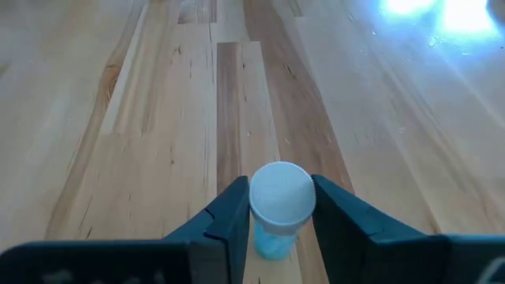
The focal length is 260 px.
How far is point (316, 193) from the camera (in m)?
0.09
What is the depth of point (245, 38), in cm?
26.5
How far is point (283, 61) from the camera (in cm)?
24.3
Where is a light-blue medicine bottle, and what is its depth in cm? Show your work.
Position in the image: (278, 207)
Opposite edges: (253, 213), (315, 206)
Span in pixels = √((315 − 253)² + (213 − 206)²) = 62 px
Actual span ≈ 2.3 cm
Distance = focal length × actual span ÷ span in pixels = 260 × 2.3 ÷ 62 = 9.6 cm
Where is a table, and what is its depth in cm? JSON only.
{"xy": [158, 118], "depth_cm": 19.8}
